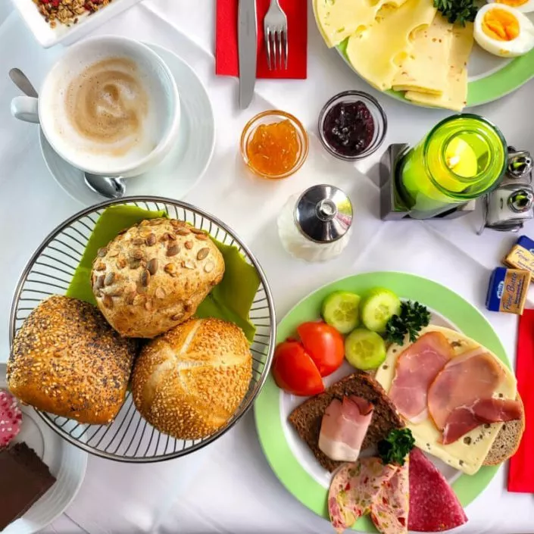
the cappuccino cup width estimate: 11.2 cm
the wire bread basket at (x=128, y=420) width estimate: 22.9 cm
the white saucer at (x=173, y=164) width estimate: 13.8 cm
